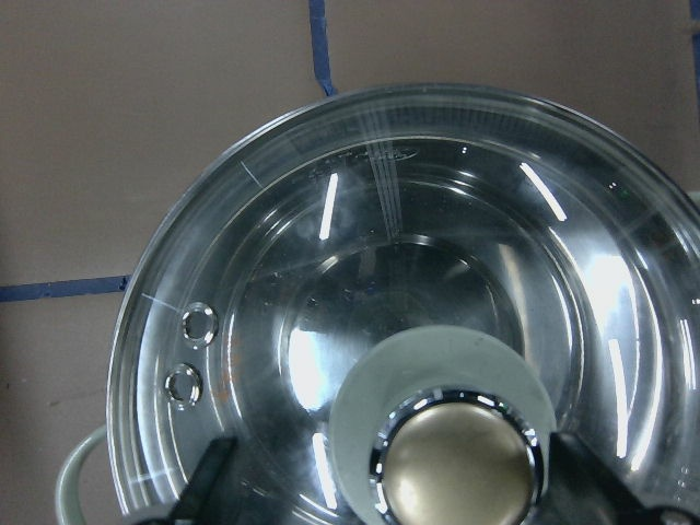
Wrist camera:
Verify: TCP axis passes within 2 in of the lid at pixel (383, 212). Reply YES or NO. NO
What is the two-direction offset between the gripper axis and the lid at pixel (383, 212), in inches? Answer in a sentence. To center the lid at pixel (383, 212) on the tool axis, the gripper moves 0.2 in to the right and 2.8 in up.
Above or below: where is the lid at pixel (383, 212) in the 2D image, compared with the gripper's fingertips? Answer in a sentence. In the 2D image, the lid at pixel (383, 212) is above the gripper's fingertips.
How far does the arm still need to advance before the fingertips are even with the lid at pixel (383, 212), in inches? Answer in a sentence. The along-axis distance from the fingertips to the lid at pixel (383, 212) works out to 4.5 in.
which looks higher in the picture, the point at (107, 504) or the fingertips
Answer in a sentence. The fingertips are higher in the picture.
